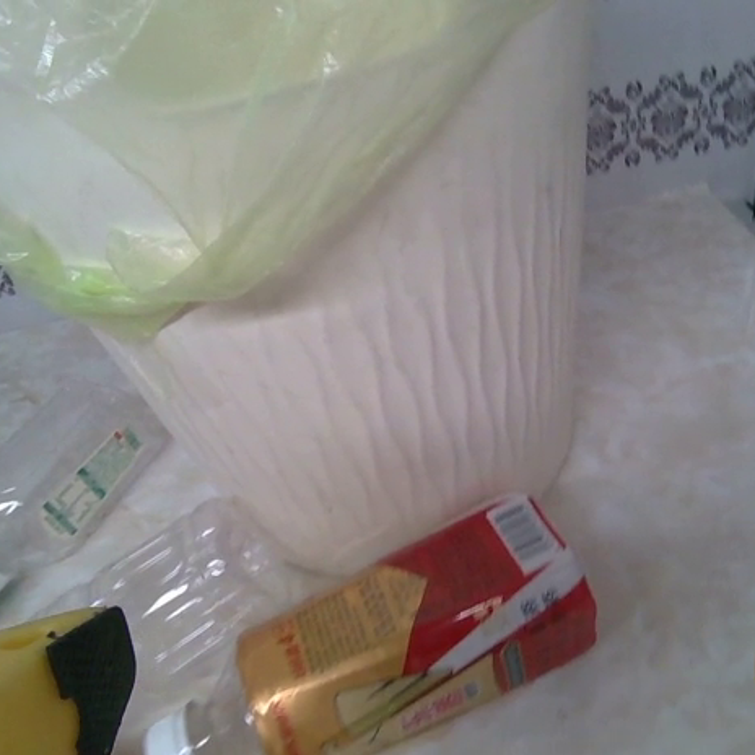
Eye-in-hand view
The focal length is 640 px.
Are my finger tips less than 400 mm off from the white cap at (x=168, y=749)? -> Yes.
